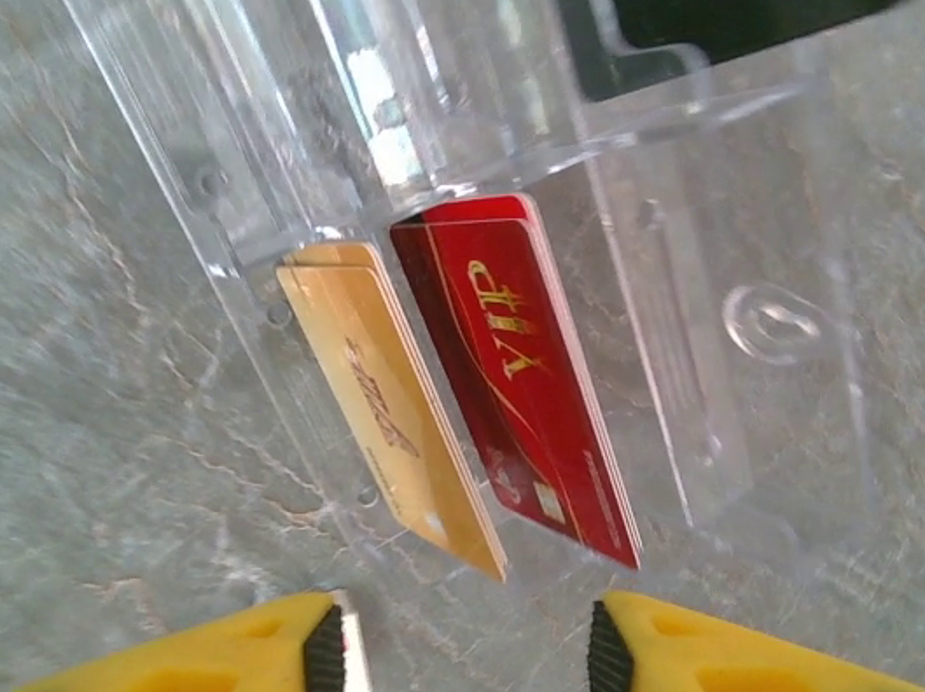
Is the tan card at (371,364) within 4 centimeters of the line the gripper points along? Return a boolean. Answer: True
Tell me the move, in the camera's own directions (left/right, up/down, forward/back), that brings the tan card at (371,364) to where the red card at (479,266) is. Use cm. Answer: 2.5 centimeters right, 2.0 centimeters up and 1.6 centimeters back.
